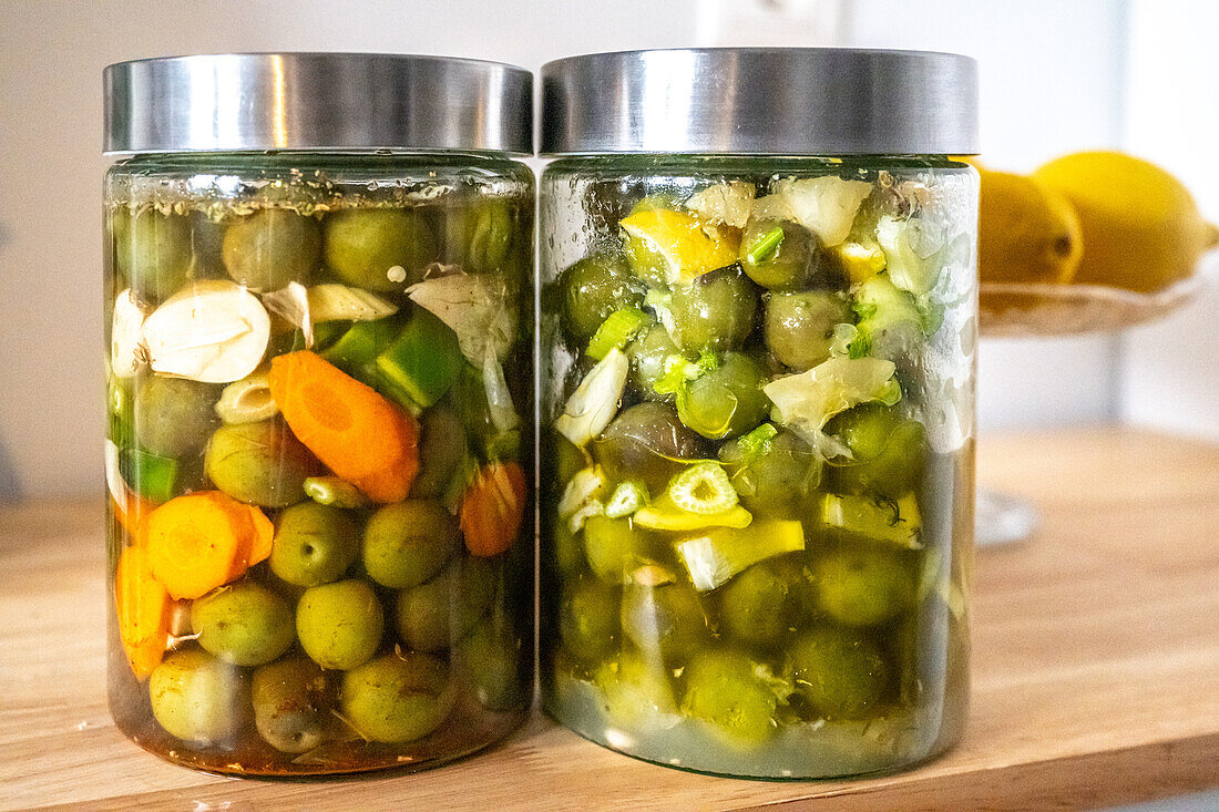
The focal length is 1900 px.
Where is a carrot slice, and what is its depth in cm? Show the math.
Position in the image: (346, 424)
Edges: (275, 359), (410, 483)
Apparent size = √((410 − 275)² + (483 − 359)²) = 183 px
Actual size ≈ 4.3 cm
Depth = focal length × actual size / apparent size = 1900 × 4.3 / 183 = 44.6 cm
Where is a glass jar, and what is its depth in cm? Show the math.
Position in the image: (758, 407)
Edges: (758, 50), (764, 777)
Apparent size = √((764 − 758)² + (777 − 50)²) = 727 px
Actual size ≈ 17.3 cm
Depth = focal length × actual size / apparent size = 1900 × 17.3 / 727 = 45.2 cm
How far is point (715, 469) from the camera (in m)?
0.447
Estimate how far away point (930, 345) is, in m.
0.457
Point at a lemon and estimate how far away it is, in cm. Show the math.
Position in the image: (680, 243)
Edges: (622, 229), (735, 256)
Apparent size = √((735 − 622)² + (256 − 229)²) = 116 px
Actual size ≈ 2.7 cm
Depth = focal length × actual size / apparent size = 1900 × 2.7 / 116 = 44.2 cm
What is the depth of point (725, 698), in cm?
45.3
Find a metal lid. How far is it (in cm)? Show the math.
Position in the image: (760, 103)
Edges: (541, 106), (976, 103)
Apparent size = √((976 − 541)² + (106 − 103)²) = 435 px
Actual size ≈ 10.1 cm
Depth = focal length × actual size / apparent size = 1900 × 10.1 / 435 = 44.1 cm
